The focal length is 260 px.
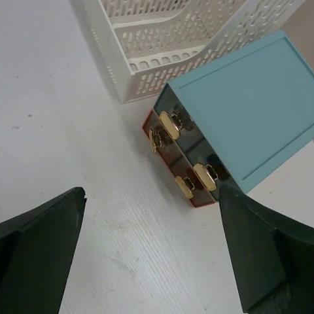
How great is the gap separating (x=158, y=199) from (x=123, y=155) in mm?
91

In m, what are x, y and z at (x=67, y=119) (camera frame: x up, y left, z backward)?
(0.059, 0.142, -0.414)

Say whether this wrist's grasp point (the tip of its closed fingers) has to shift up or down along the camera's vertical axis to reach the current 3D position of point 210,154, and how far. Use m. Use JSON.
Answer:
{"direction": "up", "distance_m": 0.023}

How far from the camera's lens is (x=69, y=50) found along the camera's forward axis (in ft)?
1.481

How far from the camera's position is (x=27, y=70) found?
420mm

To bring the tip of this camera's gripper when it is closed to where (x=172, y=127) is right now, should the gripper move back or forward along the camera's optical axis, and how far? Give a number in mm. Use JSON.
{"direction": "forward", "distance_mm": 179}

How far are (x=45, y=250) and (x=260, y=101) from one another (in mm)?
321

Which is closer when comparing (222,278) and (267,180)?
(222,278)

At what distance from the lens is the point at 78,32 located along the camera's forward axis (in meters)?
0.467

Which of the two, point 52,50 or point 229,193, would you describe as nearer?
point 229,193

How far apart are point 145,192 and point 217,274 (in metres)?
0.173

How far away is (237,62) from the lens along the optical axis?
0.349m

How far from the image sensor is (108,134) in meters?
0.425

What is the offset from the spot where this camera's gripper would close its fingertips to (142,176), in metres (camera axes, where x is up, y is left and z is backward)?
(-0.011, 0.020, -0.272)

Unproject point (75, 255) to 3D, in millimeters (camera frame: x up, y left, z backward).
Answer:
(-138, 114, -360)

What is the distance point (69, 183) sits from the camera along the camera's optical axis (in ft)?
1.268

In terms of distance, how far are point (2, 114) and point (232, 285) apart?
44.5cm

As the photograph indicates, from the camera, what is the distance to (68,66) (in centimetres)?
44.2

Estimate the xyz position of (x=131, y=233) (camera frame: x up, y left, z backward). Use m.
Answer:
(-0.116, 0.038, -0.389)

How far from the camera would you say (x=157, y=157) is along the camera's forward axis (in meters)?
0.437

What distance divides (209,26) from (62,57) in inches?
11.11

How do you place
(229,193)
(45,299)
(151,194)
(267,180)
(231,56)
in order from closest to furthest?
(45,299)
(229,193)
(231,56)
(151,194)
(267,180)

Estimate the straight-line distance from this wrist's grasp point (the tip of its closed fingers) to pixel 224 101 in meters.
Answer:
0.216

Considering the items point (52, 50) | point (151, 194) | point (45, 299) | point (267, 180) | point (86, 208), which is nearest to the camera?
point (45, 299)

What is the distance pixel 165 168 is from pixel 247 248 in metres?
0.334

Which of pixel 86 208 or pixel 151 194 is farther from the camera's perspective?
pixel 151 194

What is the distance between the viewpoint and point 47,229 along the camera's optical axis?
10.2 cm
